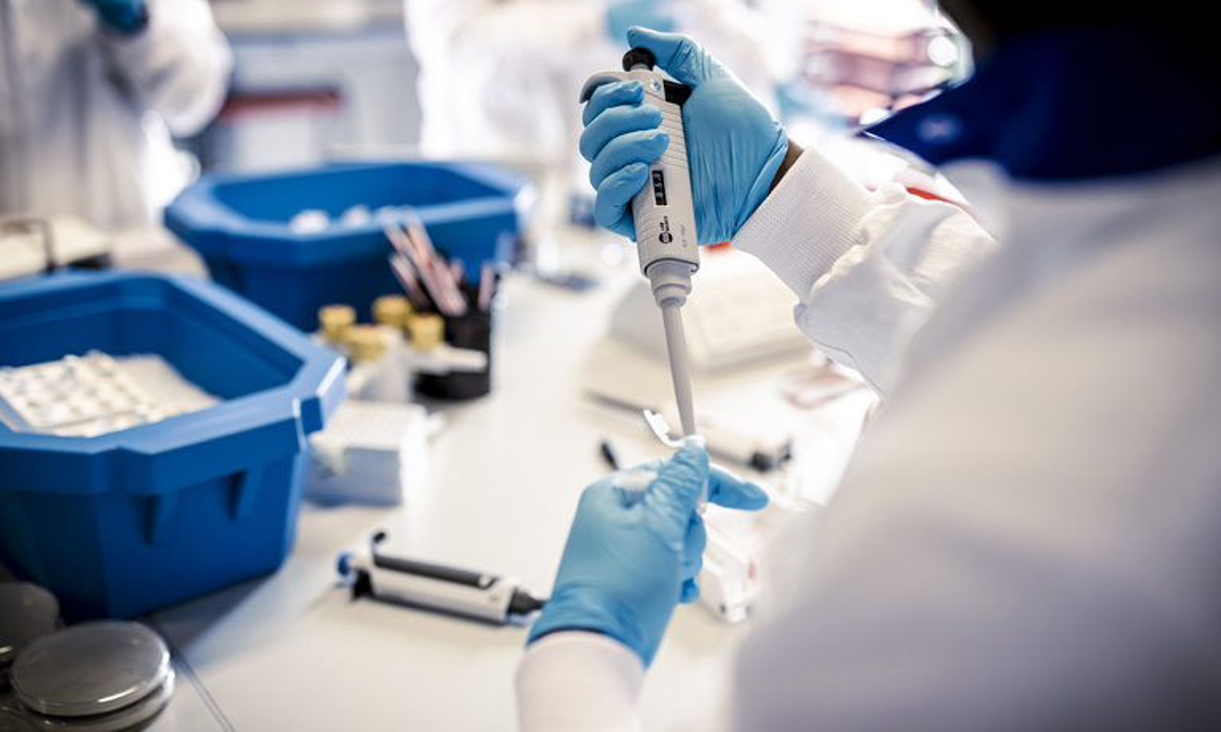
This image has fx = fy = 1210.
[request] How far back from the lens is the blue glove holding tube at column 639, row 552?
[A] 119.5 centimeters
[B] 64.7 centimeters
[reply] B
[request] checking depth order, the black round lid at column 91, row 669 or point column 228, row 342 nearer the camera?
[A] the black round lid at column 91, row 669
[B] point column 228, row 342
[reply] A
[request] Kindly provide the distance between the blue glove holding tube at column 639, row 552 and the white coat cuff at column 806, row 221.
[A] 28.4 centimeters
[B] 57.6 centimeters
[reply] A
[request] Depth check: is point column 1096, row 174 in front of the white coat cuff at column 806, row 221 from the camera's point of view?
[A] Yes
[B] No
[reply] A
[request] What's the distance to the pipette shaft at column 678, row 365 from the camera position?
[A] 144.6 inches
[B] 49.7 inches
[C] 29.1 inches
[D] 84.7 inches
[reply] C
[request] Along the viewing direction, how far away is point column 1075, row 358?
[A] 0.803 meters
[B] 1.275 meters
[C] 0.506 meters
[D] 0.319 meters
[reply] C
